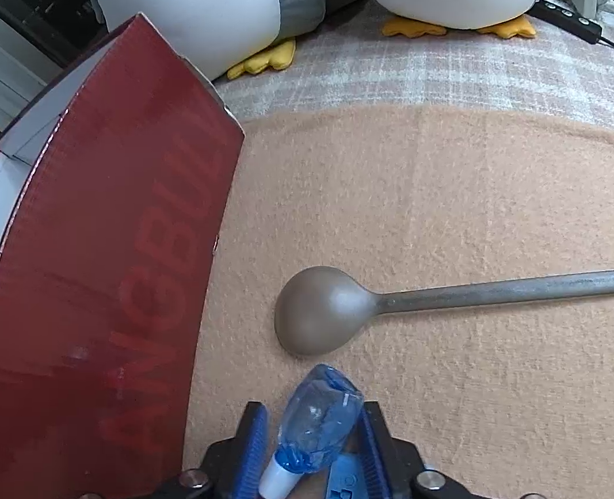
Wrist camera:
In this picture, how far from the camera is the surface at 144,400? I need it in centimetres. No need to be exact. Tell me briefly.
Roughly 13 centimeters.

Is the surface at 279,337 less than 10 centimeters out from the lens? (Y/N)
N

depth from camera for the surface at 58,342
I need it in centimetres. No need to be exact. Tell me briefly.
About 9 centimeters from the camera.

I need to know: is the surface at 272,233 nearer the camera than the surface at 177,334 is? (Y/N)
N

What is the distance between the surface at 144,400 and the surface at 279,337, measured point to point? I need it in centimetres. No need to be exact. Tell me briefly.
~6 centimeters

Checking: how far is the surface at 473,47 from my camera right now? I need it in centimetres. No need to be exact. Answer in a sentence.
I'd estimate 19 centimeters.

